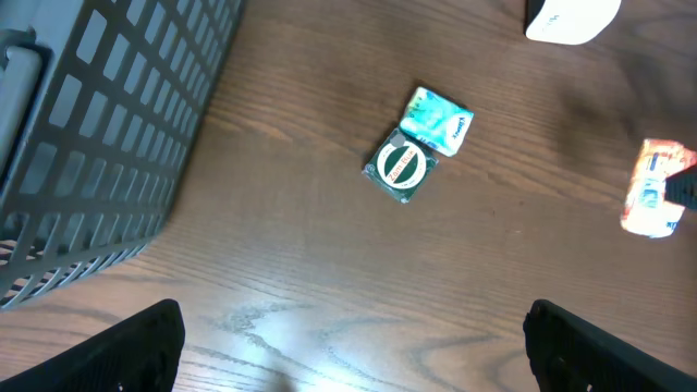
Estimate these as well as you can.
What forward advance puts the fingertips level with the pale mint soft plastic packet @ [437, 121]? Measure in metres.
0.327 m more.

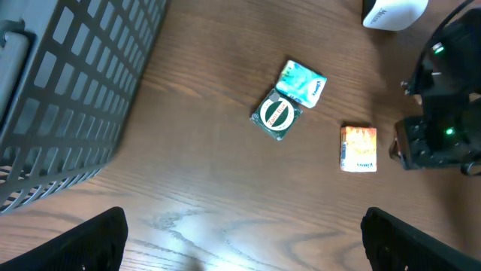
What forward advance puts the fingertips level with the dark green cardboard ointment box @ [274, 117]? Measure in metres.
0.302 m more.

